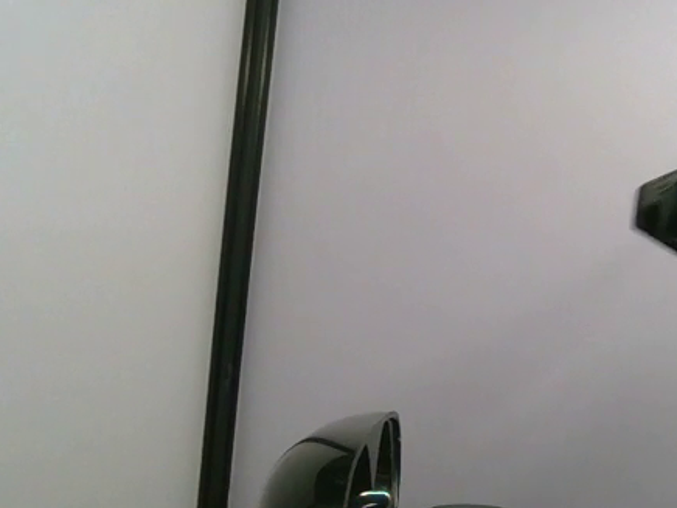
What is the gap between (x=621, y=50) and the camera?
67.8cm

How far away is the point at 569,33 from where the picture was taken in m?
0.708

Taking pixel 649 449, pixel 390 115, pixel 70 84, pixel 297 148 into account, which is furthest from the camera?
pixel 297 148

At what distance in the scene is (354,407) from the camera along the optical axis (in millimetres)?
846

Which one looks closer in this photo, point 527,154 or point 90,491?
point 527,154

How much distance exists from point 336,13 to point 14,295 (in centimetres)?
48.2

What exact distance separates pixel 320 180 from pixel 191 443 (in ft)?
1.258

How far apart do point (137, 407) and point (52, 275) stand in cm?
20.2

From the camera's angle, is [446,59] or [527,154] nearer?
[527,154]

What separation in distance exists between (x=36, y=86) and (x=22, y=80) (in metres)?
0.014

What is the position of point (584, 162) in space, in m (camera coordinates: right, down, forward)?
(0.264, -0.099, 0.698)

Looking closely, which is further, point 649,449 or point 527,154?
point 527,154

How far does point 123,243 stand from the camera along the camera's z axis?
78.2 centimetres

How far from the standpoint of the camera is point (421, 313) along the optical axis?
0.799 metres

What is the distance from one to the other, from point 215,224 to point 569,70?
473 millimetres

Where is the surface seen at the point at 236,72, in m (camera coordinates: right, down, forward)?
(-0.122, -0.227, 0.895)

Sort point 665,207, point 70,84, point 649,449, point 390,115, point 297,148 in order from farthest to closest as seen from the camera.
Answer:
point 297,148, point 390,115, point 70,84, point 649,449, point 665,207

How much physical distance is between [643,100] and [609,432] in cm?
35.3

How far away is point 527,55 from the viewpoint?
73.3cm

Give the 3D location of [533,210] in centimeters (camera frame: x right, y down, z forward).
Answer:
(21.6, -4.9, 72.7)

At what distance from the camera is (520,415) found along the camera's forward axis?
72.9cm

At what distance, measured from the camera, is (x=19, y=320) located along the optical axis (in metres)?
0.694

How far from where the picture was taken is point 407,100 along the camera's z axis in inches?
31.90
